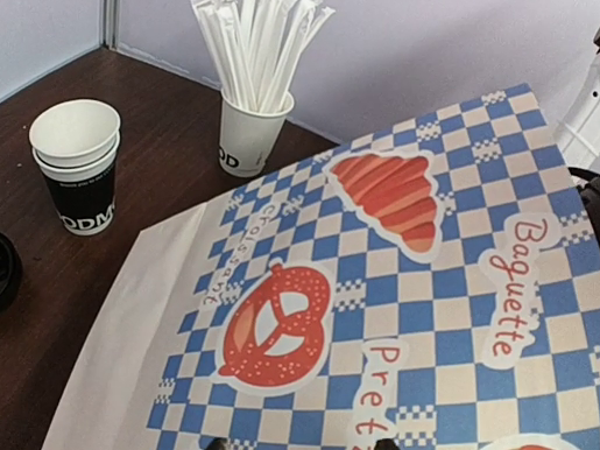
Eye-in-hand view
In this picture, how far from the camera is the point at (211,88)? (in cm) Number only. 64.1
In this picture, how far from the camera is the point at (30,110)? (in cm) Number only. 49.4
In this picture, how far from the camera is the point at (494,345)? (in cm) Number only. 11.1
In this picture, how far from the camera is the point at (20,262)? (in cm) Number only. 31.6
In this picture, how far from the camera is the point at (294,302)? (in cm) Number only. 17.2
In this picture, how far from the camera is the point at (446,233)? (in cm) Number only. 15.1
